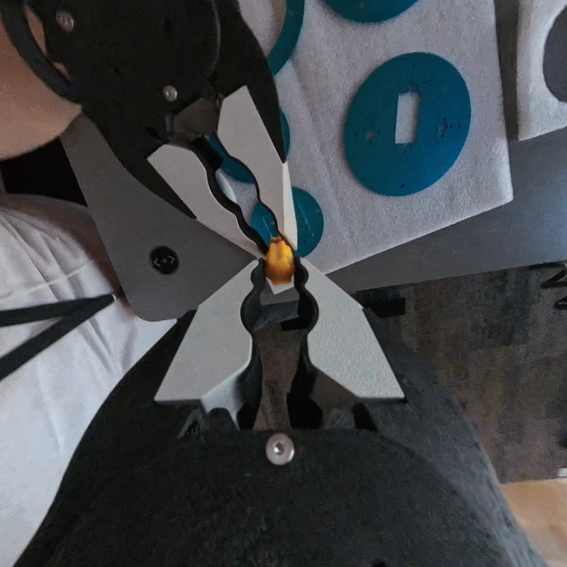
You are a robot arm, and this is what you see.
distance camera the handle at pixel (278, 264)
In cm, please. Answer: Depth: 12.7 centimeters.
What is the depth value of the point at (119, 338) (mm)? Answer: 311 millimeters or so.
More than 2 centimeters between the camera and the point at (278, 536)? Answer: Yep
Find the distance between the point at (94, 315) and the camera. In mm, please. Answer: 282 millimeters or so.
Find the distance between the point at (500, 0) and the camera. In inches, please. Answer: Approximately 8.1 inches.
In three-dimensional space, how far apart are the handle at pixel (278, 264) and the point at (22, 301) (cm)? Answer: approx 27.3 centimeters
